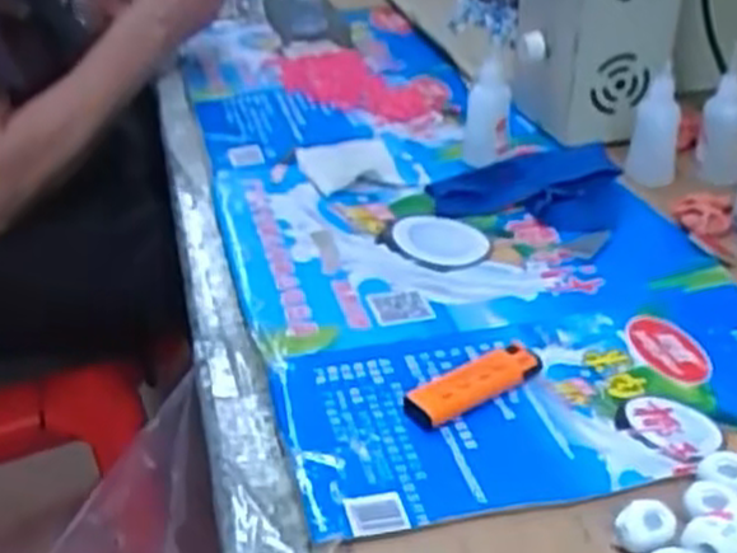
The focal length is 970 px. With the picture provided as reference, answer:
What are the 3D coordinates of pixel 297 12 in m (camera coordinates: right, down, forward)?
(-0.074, -0.273, 1.000)

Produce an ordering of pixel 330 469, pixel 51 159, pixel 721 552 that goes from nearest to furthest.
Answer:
pixel 721 552, pixel 330 469, pixel 51 159

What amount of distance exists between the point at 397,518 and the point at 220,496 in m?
0.09

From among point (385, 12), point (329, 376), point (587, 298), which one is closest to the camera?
point (329, 376)

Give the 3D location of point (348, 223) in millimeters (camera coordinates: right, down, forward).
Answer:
(-15, -38, 693)

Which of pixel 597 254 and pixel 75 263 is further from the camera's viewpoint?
pixel 75 263

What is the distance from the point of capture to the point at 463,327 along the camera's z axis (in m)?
0.58

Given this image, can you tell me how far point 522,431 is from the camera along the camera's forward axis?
50.4 cm

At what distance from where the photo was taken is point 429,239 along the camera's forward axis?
26.43 inches

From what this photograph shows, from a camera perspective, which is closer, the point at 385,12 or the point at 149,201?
the point at 149,201

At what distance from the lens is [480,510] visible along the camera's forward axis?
454 millimetres

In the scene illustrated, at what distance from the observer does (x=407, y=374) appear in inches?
21.27

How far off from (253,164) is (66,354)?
1.022 feet

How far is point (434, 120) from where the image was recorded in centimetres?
84.3

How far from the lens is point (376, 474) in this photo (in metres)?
0.48

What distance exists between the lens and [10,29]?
774mm

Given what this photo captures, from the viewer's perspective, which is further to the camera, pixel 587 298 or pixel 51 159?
pixel 51 159

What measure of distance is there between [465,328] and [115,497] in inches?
9.73

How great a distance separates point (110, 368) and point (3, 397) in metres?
0.11

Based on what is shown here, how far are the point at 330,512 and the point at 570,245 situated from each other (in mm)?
282

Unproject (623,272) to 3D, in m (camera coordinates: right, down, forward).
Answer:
(0.157, -0.002, 0.621)

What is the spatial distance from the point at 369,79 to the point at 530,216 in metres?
0.28

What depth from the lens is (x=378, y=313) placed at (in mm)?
593
